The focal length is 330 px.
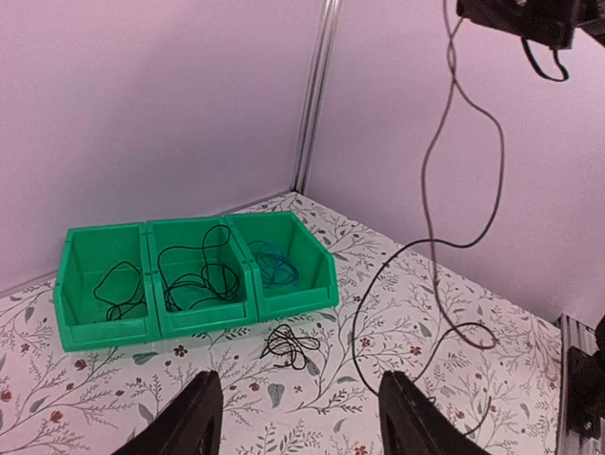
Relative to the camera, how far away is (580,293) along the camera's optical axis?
1.645ft

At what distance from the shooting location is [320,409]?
1.057ft

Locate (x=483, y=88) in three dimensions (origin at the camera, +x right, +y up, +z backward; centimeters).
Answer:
(35.3, 26.9, -52.6)

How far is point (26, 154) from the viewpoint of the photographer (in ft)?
1.074

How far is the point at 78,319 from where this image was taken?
0.338 meters

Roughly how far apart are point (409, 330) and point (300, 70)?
1.957 feet

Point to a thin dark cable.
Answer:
(426, 213)

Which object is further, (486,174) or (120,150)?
(486,174)

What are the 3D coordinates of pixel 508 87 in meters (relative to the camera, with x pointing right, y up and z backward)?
(0.393, 0.265, -0.494)

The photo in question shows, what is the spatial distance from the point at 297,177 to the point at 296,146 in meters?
0.089

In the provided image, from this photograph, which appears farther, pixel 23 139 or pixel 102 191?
pixel 102 191

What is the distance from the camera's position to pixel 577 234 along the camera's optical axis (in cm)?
48.3

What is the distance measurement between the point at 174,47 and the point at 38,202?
32.1cm

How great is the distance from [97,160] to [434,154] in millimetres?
632

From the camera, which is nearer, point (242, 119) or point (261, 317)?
point (261, 317)

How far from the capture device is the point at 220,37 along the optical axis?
496 mm

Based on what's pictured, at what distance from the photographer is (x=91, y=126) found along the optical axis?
0.395 meters

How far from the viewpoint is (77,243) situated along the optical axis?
392 mm
